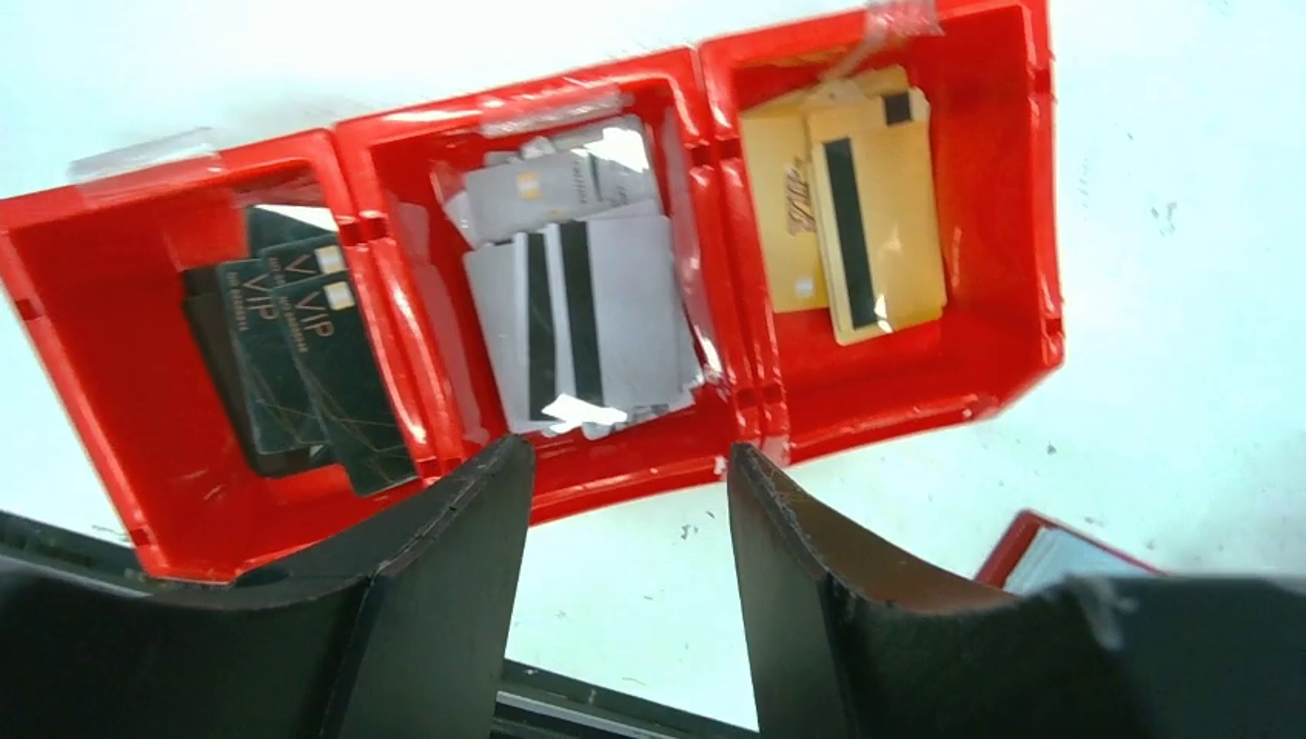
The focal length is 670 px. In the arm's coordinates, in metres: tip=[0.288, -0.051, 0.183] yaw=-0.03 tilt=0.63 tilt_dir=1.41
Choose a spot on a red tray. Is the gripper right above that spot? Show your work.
Red tray: at (809, 399)
Going straight down, the gripper lands at: (608, 326)
Offset right in the picture ≈ 0.096 m
Offset up in the picture ≈ -0.038 m
Picture right, in the arm's axes = (cos(yaw), sin(yaw)) = (cos(-0.03), sin(-0.03)) = (1.000, -0.030)
Picture up, in the arm's axes = (-sin(yaw), cos(yaw)) = (0.030, 1.000)
Move = offset right * picture right + offset up * picture up = 0.096 * (1.000, -0.030) + (-0.038) * (0.030, 1.000) = (0.095, -0.041) m
Goal = tip + move = (0.288, -0.051) + (0.095, -0.041) = (0.383, -0.092) m
Length of the move = sqrt(0.095^2 + (-0.041)^2) = 0.103 m
Lined up (within 0.02 m)? 0.103 >= 0.02, so no
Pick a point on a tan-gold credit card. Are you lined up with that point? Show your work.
Tan-gold credit card: at (872, 177)
Going straight down, the gripper lands at: (608, 326)
Offset right in the picture ≈ 0.118 m
Offset up in the picture ≈ 0.065 m
Picture right, in the arm's axes = (cos(yaw), sin(yaw)) = (cos(-0.03), sin(-0.03)) = (1.000, -0.030)
Picture up, in the arm's axes = (-sin(yaw), cos(yaw)) = (0.030, 1.000)
Move = offset right * picture right + offset up * picture up = 0.118 * (1.000, -0.030) + 0.065 * (0.030, 1.000) = (0.120, 0.061) m
Goal = tip + move = (0.288, -0.051) + (0.120, 0.061) = (0.408, 0.010) m
Length of the move = sqrt(0.120^2 + 0.061^2) = 0.135 m
Lined up (within 0.02 m)? 0.135 >= 0.02, so no
